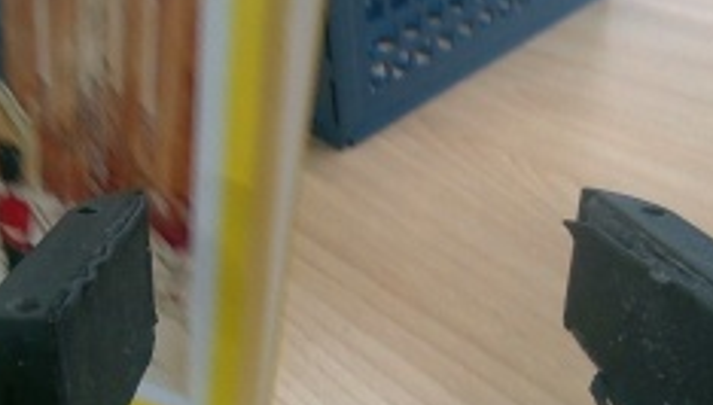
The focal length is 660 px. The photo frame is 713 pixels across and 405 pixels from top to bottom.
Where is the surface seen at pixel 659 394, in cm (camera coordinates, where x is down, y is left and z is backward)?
(2.3, -3.5, -8.1)

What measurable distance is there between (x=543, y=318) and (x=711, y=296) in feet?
0.587

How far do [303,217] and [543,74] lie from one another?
0.174 meters

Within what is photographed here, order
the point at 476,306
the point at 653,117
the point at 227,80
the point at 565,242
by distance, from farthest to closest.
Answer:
the point at 653,117
the point at 565,242
the point at 476,306
the point at 227,80

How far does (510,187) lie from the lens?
307 millimetres

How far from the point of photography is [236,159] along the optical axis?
0.127 m

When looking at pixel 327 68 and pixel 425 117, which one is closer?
pixel 327 68

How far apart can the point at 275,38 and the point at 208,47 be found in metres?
0.013

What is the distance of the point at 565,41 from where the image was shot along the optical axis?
41.6 cm

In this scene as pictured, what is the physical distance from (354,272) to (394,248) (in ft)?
0.069

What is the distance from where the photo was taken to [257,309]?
0.145 metres

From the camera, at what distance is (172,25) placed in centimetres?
12.0

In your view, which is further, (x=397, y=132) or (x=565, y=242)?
(x=397, y=132)

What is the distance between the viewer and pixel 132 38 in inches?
4.85

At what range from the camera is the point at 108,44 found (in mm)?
125

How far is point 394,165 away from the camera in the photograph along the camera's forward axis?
0.329 meters

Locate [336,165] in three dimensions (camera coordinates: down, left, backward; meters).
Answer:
(-0.018, 0.010, -0.333)

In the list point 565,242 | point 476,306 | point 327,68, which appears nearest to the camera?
point 476,306

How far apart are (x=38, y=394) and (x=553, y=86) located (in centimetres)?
35.4

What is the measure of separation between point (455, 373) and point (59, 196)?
0.146m

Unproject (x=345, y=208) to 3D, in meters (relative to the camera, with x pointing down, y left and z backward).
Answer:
(0.003, 0.005, -0.305)

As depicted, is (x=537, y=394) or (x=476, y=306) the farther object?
(x=476, y=306)

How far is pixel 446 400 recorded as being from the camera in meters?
0.223
